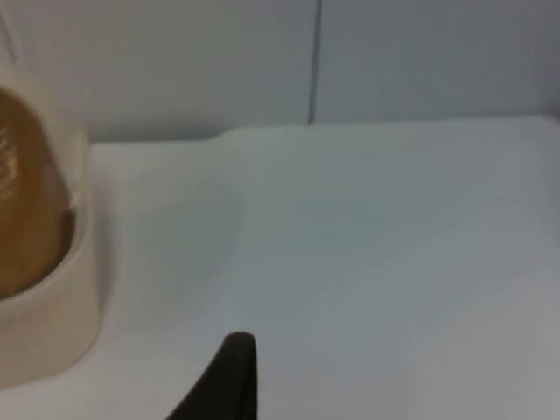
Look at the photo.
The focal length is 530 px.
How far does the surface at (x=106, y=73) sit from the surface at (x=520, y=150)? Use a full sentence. A string stretched from the surface at (x=520, y=150) to the surface at (x=106, y=73) would measure 0.590 m.
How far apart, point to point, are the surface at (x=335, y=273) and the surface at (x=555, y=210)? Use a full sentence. The straight-line distance between the surface at (x=335, y=273) and the surface at (x=555, y=210) is 0.301 m.
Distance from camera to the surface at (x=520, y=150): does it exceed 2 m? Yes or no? no
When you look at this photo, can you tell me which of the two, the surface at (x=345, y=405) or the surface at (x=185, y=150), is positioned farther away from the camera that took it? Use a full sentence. Of the surface at (x=345, y=405) and the surface at (x=185, y=150), the camera is farther from the surface at (x=185, y=150).
